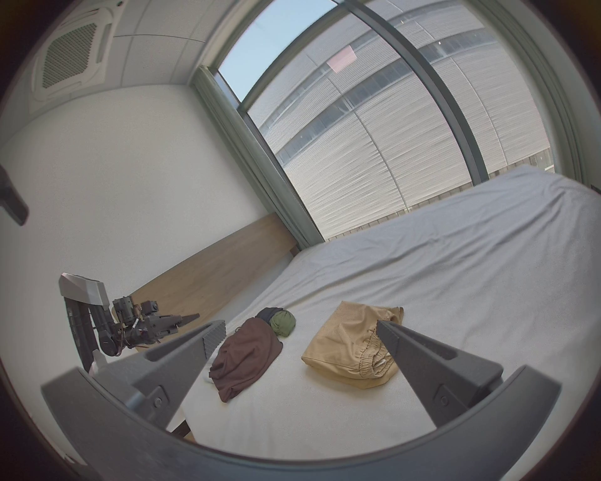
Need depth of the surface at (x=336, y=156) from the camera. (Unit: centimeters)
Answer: ~119.8 centimeters
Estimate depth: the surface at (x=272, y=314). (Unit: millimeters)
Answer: ~674 millimeters
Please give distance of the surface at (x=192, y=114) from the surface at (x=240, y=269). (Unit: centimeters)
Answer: ~172.1 centimeters
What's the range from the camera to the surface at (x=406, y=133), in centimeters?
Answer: ~86.9 centimeters
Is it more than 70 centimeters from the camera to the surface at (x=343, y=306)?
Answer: no
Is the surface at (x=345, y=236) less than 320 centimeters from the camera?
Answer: yes
